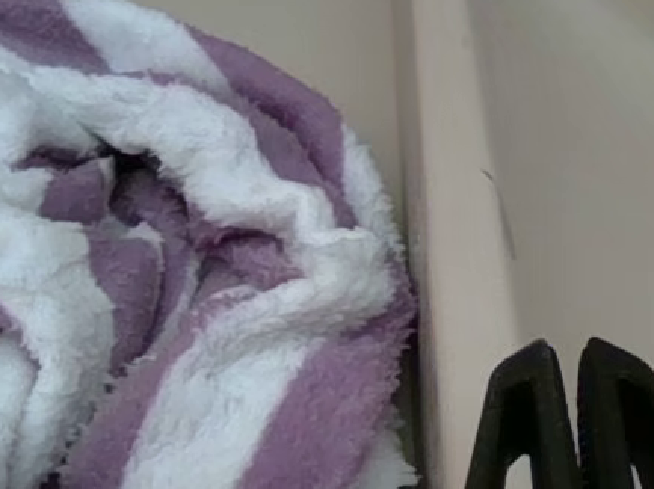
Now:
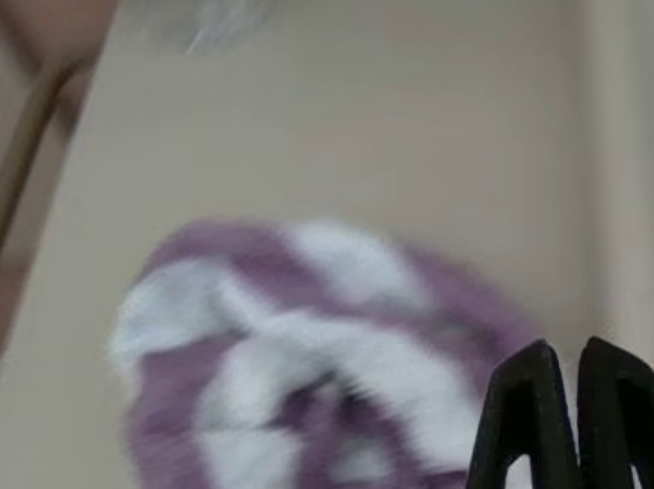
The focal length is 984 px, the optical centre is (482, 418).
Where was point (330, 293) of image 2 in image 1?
[101, 58]
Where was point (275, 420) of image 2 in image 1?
[23, 162]
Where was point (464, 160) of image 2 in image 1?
[270, 21]
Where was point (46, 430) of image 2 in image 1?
out of view
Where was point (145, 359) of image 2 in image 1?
out of view
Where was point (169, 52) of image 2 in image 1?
out of view
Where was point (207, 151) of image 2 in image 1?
out of view
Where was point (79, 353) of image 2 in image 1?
out of view
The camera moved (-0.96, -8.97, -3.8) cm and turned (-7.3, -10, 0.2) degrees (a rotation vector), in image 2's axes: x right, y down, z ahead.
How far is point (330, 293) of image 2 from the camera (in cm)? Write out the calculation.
In image 1: (101, 58)
Lens distortion: small
With the camera's turn undone = (101, 58) rotated by (7.3, 10, -0.2) degrees = (271, -68)
Disparity in y = -68 - 293 = -361 px
Pixels from centre = -68 - 418 = -486 px
Depth = (focal length · move down - pixels from centre · move ahead) / disparity = (984 · (-8.97) - (-486) · (-3.8)) / (-361) = (-8826.48 - 1846.8) / (-361) = -10673.28 / (-361) = 29.6 cm
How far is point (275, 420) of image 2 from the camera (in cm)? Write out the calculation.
In image 1: (23, 162)
Lens distortion: small
With the camera's turn undone = (23, 162) rotated by (7.3, 10, -0.2) degrees = (203, 45)
Disparity in y = 45 - 420 = -375 px
Pixels from centre = 45 - 418 = -373 px
Depth = (focal length · move down - pixels from centre · move ahead) / disparity = (984 · (-8.97) - (-373) · (-3.8)) / (-375) = (-8826.48 - 1417.4) / (-375) = -10243.88 / (-375) = 27.3 cm
